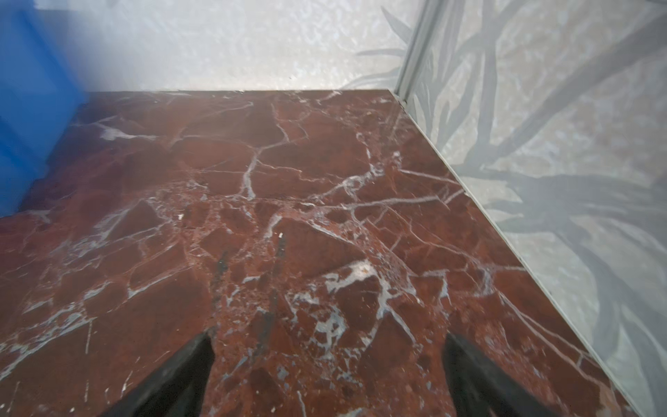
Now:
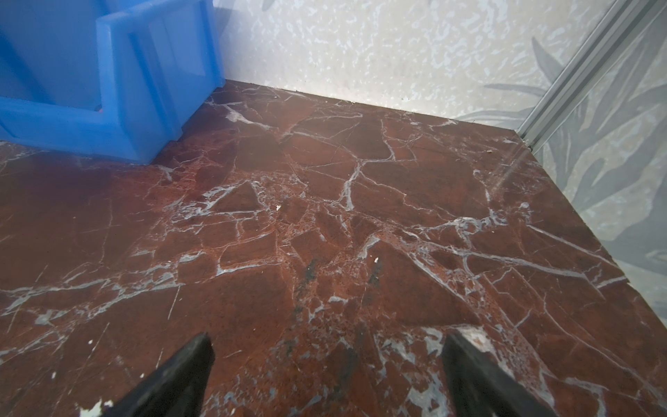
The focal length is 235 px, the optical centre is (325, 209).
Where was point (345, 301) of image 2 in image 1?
[257, 278]
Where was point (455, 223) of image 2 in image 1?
[344, 184]
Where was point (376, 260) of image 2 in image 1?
[281, 235]
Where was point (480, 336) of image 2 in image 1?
[366, 266]
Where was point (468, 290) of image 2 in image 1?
[356, 235]
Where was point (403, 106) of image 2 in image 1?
[293, 85]
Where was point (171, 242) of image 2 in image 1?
[69, 284]
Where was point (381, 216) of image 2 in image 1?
[281, 196]
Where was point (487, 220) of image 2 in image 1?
[368, 174]
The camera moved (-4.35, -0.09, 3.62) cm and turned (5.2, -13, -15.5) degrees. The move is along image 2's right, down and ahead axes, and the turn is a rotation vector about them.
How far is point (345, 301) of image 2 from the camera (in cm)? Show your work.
In image 1: (257, 278)
Lens distortion: small
Corrected for the turn = (257, 278) rotated by (-5.2, 13, 15.5) degrees = (292, 284)
Parallax in x = 292 - 345 = -53 px
Pixels from centre = 292 - 325 = -33 px
Depth = (focal length * move right - pixels from centre * move ahead) / parallax = (235 * (-4.35) - (-33) * 3.62) / (-53) = (-1022.25 - (-119.46)) / (-53) = -902.79 / (-53) = 17.0 cm
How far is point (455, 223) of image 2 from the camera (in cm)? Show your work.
In image 1: (344, 184)
Lens distortion: small
Corrected for the turn = (344, 184) rotated by (-5.2, 13, 15.5) degrees = (402, 218)
Parallax in x = 402 - 455 = -53 px
Pixels from centre = 402 - 325 = 77 px
Depth = (focal length * move right - pixels from centre * move ahead) / parallax = (235 * (-4.35) - 77 * 3.62) / (-53) = (-1022.25 - 278.74) / (-53) = -1300.99 / (-53) = 24.5 cm
